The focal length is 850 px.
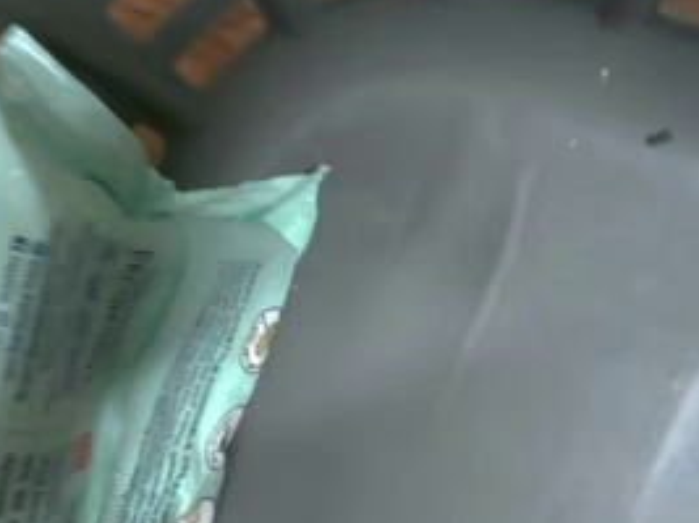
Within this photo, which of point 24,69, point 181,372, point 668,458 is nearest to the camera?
point 24,69

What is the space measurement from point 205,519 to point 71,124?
0.279ft

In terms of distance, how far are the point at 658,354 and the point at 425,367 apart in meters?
0.04

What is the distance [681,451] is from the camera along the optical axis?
0.512 ft

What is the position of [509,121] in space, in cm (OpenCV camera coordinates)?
(2.8, -2.5, 16.0)

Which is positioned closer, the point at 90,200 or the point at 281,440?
the point at 90,200

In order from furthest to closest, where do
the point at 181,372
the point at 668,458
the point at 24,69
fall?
the point at 668,458, the point at 181,372, the point at 24,69

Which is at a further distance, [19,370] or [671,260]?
[671,260]

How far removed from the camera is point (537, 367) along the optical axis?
0.16 metres

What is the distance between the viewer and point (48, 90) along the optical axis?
0.10 m

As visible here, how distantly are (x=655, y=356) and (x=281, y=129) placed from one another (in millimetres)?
79

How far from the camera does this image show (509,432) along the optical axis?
16.0cm

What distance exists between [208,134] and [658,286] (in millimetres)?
84

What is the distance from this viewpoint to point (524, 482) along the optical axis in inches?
6.26

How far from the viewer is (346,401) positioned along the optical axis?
0.16 metres

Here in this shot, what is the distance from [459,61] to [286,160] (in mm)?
36

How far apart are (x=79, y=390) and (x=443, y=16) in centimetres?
9.1

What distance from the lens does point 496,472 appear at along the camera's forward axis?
160 mm

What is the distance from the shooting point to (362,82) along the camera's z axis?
162mm

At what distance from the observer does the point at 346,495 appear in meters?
0.16

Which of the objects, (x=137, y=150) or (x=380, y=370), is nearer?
(x=137, y=150)

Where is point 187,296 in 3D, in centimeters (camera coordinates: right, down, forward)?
(-2.4, 0.5, 12.1)

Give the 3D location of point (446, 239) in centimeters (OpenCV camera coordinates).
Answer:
(1.7, -0.4, 16.3)
